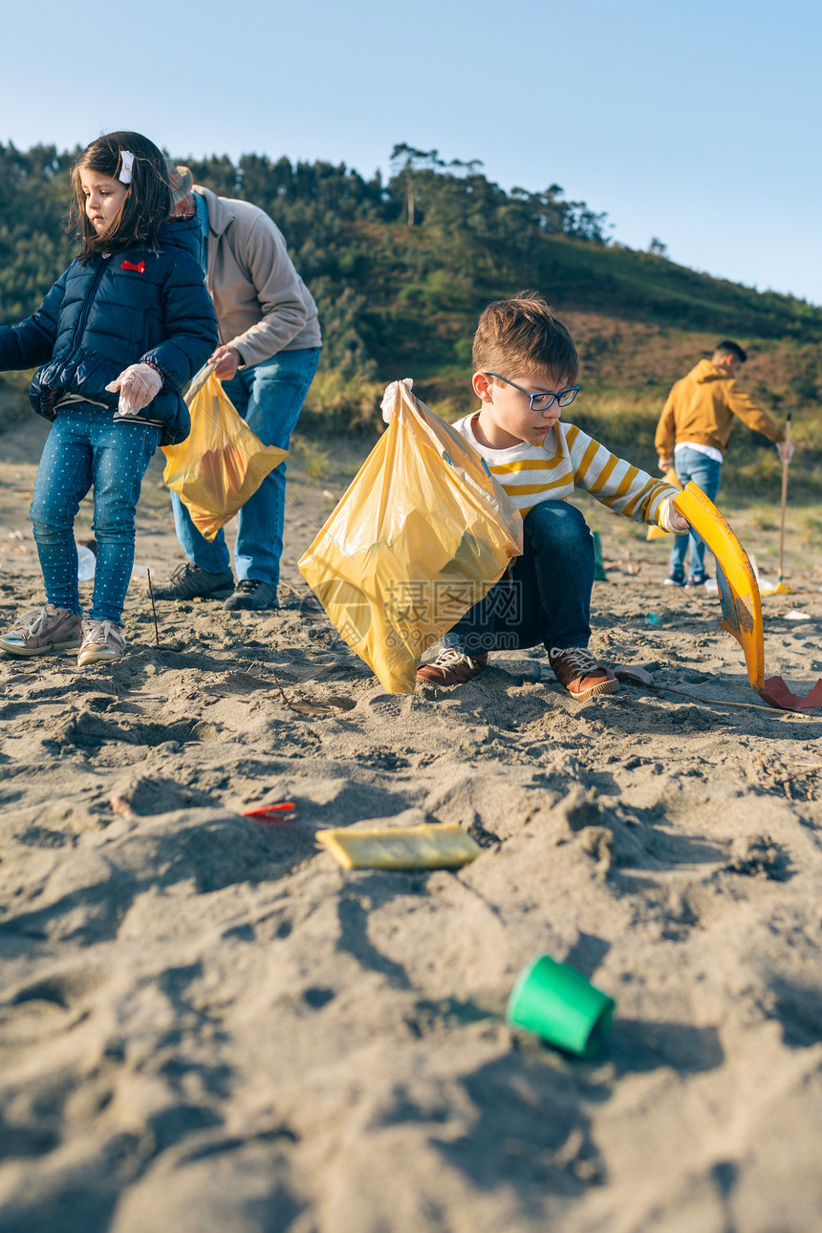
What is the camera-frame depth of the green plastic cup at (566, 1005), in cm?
95.3
